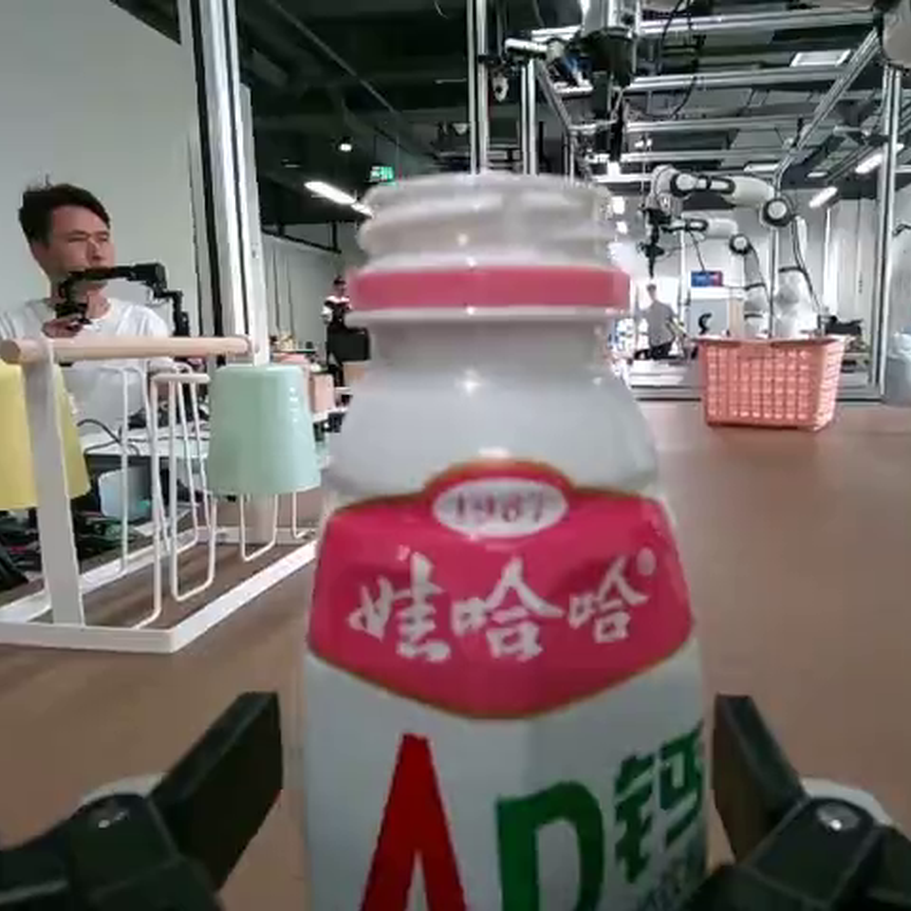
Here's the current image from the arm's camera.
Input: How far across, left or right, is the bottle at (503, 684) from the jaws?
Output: Estimate: 5 millimeters right.
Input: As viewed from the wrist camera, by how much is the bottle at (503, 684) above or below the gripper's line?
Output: Estimate: 34 millimeters up.
